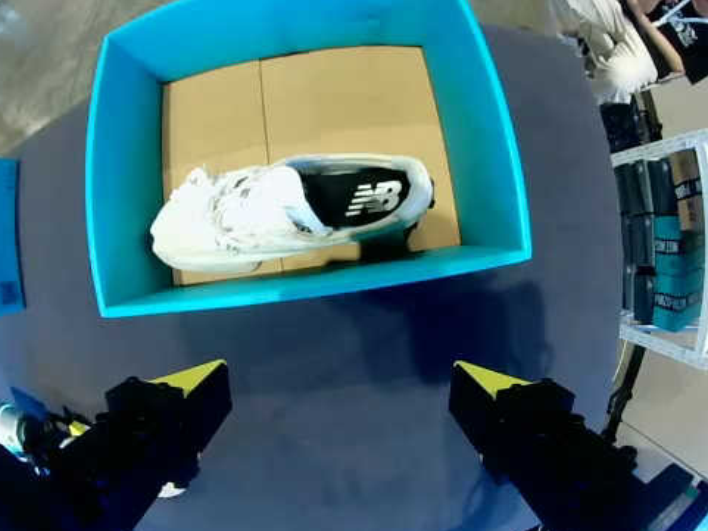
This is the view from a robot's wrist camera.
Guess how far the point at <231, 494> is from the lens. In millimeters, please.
377 mm.
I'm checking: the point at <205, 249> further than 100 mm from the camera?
Yes.
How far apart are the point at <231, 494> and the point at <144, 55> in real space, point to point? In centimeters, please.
64.5 cm.
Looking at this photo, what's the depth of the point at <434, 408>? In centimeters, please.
37.4 cm.
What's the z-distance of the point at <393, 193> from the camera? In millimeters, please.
296 mm.
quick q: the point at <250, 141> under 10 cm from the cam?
No.
